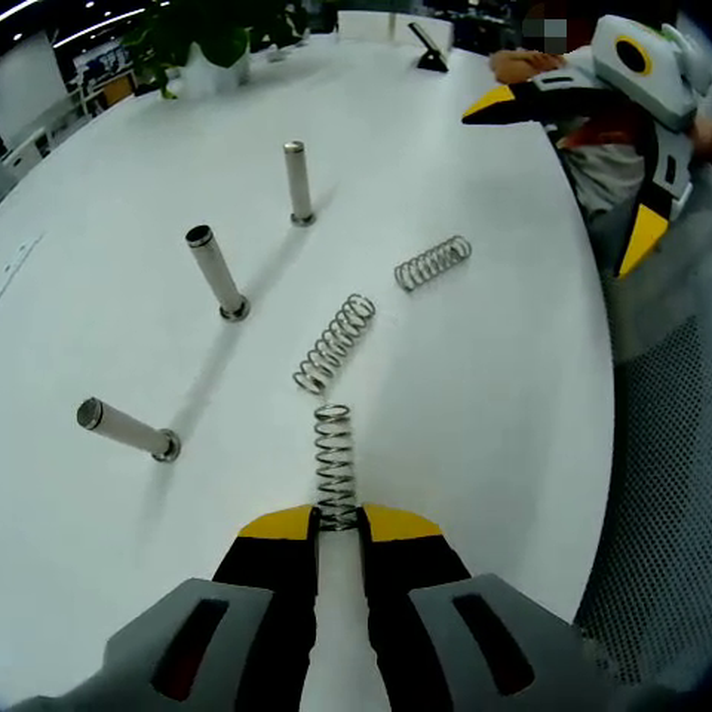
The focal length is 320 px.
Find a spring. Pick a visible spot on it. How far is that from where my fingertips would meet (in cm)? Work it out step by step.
Where the fingertips would meet: pixel (342, 507), depth ~ 11.6 cm
Spring: pixel (335, 457), depth ~ 13.3 cm
Ahead = object depth - fingertip depth = 13.3 - 11.6 = 1.7 cm
Right of the fingertips ~ -0.2 cm
Down from the fingertips ~ -1.6 cm
Straight-line distance = sqrt(ahead**2 + right**2 + down**2) = sqrt(1.7**2 + (-0.2)**2 + (-1.6)**2) = 2.3 cm
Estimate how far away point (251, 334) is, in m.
0.16
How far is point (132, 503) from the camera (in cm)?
12.2
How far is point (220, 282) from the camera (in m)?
0.14
